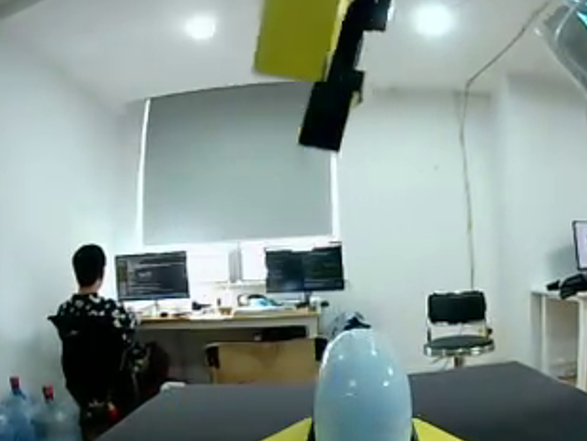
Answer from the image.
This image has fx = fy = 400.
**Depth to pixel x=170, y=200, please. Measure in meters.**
3.048 m

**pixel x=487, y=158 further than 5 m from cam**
no

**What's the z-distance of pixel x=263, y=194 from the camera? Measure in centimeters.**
298.6 cm

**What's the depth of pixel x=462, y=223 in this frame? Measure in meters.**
2.833 m

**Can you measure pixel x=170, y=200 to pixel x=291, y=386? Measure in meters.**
2.608 m

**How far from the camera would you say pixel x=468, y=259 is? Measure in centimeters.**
279.2 cm

